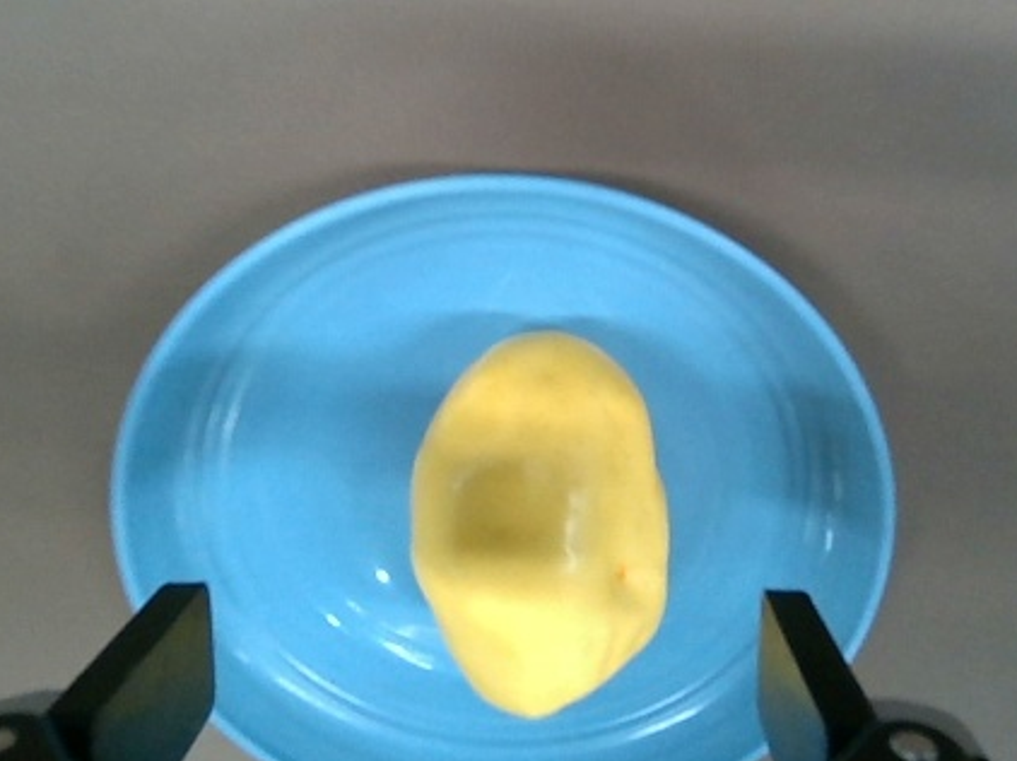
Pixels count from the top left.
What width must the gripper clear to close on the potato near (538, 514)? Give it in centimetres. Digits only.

6

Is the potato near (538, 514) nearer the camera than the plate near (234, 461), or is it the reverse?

potato

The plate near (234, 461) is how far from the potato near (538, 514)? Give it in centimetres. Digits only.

9

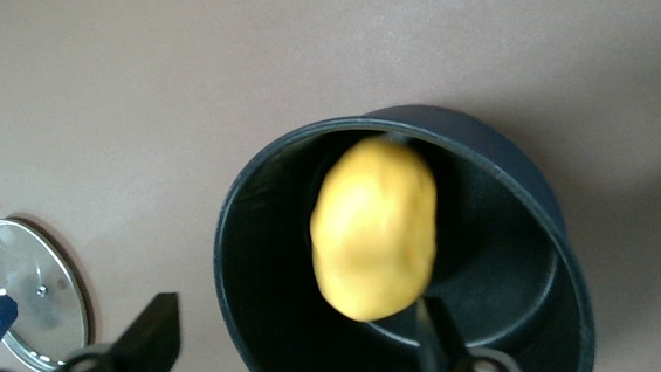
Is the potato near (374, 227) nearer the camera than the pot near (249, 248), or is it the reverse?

potato

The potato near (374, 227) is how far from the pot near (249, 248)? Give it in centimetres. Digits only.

8

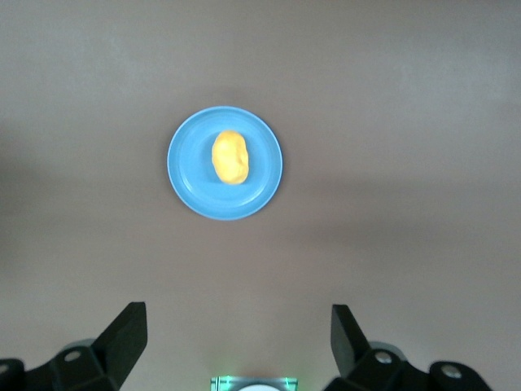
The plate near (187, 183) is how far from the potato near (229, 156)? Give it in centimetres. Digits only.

11

